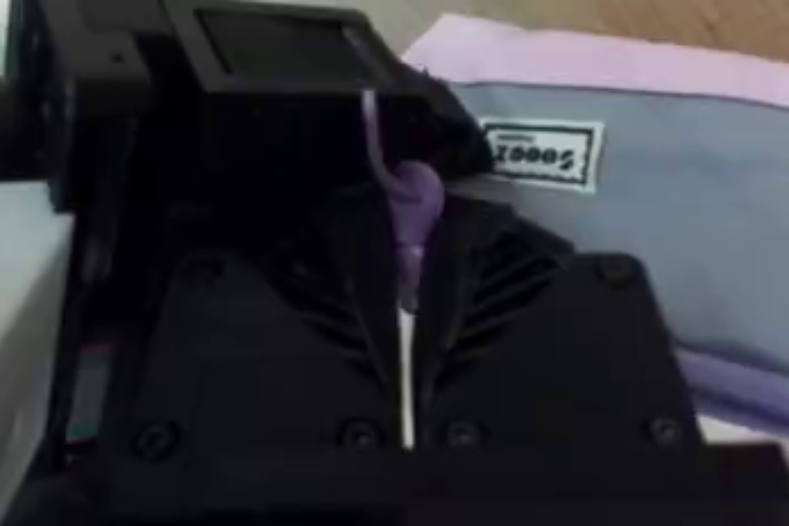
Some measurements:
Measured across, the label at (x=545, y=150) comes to 0.018 m.
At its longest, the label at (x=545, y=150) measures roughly 0.028 m.
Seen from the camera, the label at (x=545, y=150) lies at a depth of 0.230 m.
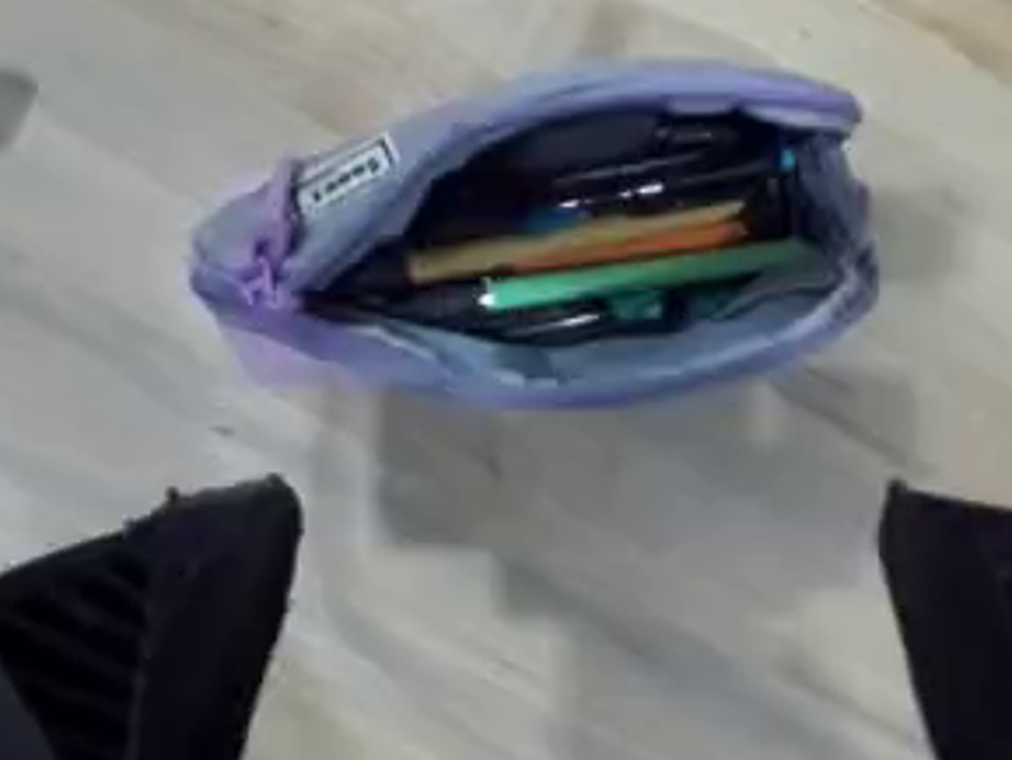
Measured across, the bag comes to 0.090 m.
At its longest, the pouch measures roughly 0.213 m.
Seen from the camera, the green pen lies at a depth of 0.421 m.
